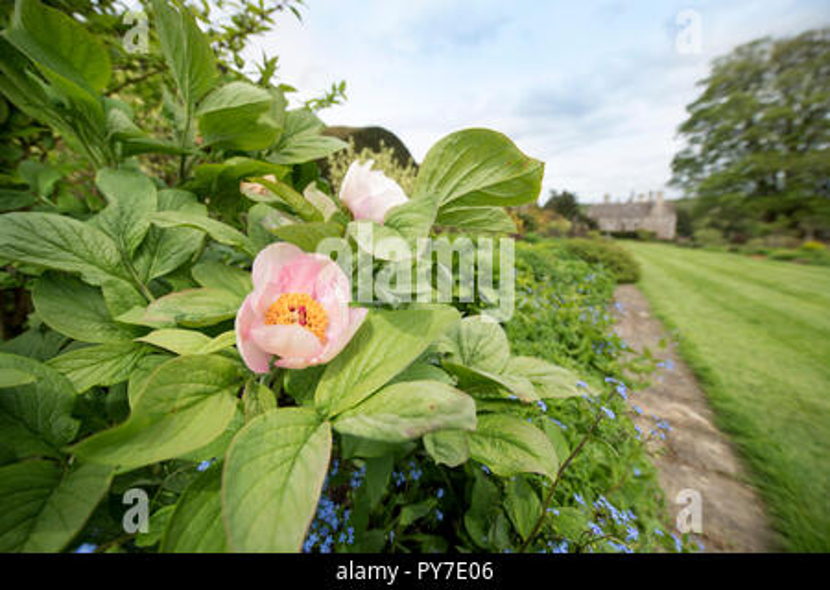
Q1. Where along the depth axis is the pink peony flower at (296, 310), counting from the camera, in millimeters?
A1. 311 mm

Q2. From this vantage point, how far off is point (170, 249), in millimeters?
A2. 363 mm

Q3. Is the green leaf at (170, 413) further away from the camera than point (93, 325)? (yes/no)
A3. No

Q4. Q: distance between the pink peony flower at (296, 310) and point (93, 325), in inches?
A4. 7.3 in

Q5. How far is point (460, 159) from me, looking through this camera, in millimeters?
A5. 334 mm

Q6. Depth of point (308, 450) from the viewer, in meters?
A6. 0.281 m

